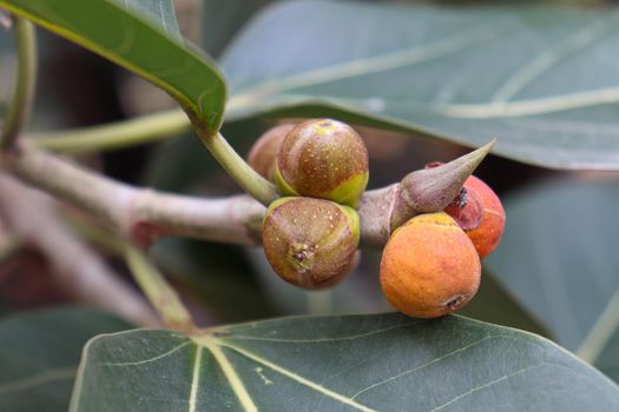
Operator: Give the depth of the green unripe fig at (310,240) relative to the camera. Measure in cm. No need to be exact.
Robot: The depth is 18 centimeters.
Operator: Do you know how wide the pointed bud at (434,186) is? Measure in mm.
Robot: Somewhere near 6 millimeters.
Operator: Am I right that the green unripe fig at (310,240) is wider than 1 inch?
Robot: No
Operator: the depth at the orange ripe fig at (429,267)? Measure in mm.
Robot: The orange ripe fig at (429,267) sits about 182 millimeters away.
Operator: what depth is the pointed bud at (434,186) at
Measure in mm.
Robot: Depth: 186 millimeters.
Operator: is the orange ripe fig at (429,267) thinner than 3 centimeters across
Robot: Yes
